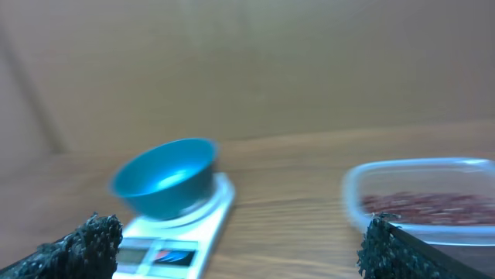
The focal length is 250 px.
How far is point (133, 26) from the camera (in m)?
0.632
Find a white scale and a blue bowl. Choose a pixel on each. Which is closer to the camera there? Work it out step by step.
White scale: at (165, 247), depth ≈ 34.5 cm
Blue bowl: at (174, 169), depth ≈ 47.1 cm
Depths: 34.5 < 47.1
Closer to the camera: white scale
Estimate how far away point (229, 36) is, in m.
0.574
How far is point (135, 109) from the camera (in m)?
0.751
